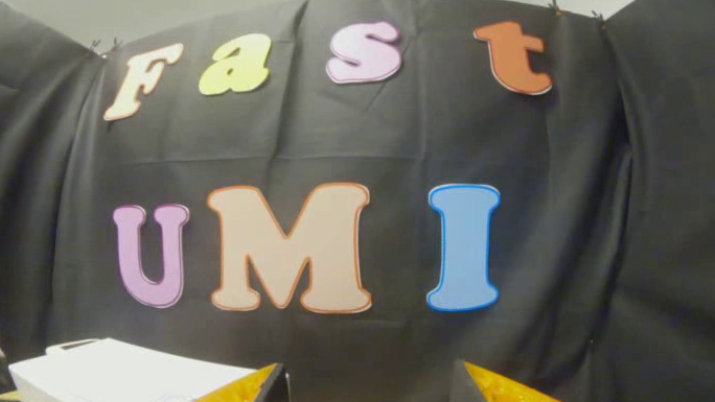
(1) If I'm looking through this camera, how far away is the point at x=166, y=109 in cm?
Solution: 82.2
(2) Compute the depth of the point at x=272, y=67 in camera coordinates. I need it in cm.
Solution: 80.3
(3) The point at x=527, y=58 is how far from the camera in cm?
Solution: 70.9
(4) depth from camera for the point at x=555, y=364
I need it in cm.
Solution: 59.0
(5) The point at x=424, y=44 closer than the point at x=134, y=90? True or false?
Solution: True
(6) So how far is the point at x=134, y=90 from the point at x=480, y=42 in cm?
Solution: 105.3
